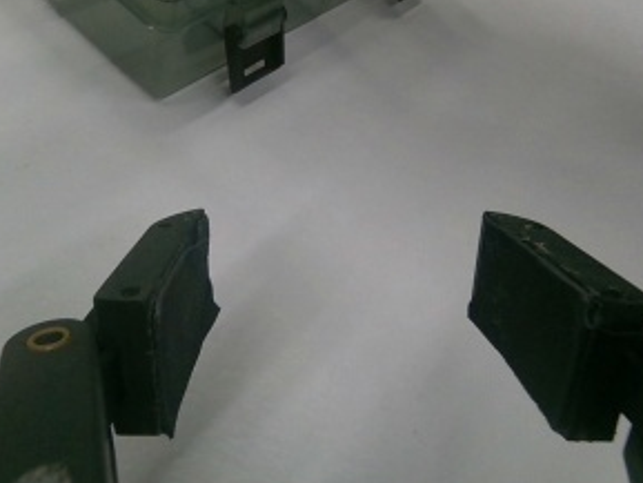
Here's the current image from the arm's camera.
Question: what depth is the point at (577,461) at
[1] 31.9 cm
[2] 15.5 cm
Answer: [2]

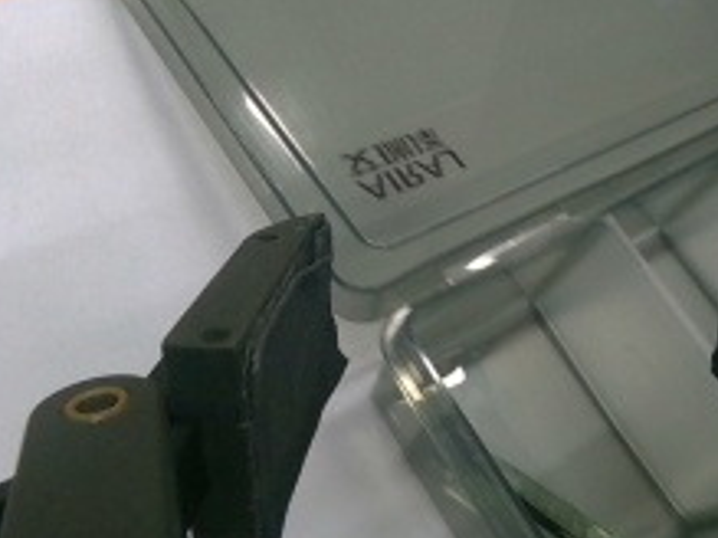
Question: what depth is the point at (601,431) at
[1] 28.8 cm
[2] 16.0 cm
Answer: [2]

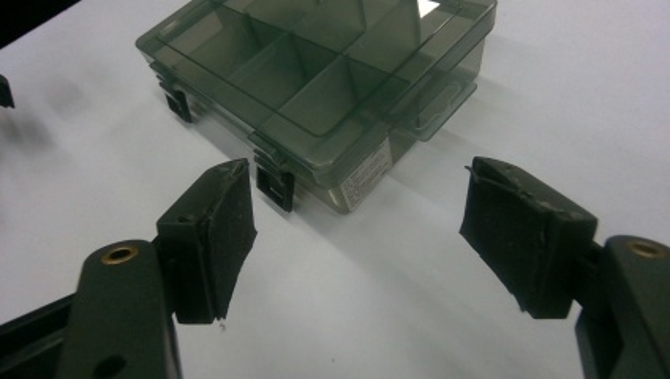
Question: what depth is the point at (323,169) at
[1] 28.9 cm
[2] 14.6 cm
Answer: [2]

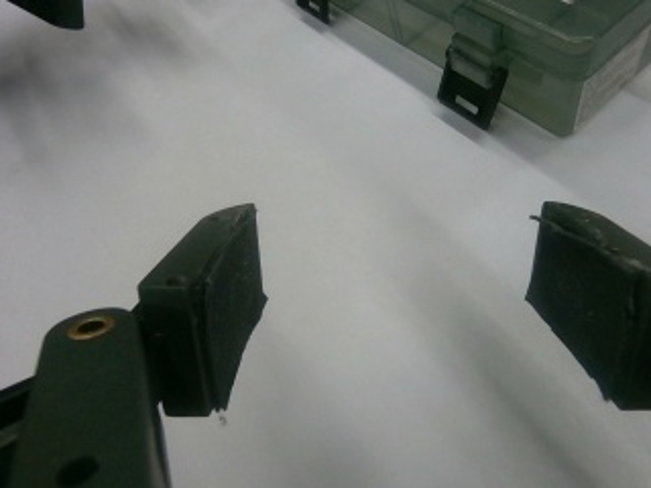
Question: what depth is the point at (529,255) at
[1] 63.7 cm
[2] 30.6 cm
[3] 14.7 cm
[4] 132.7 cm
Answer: [3]

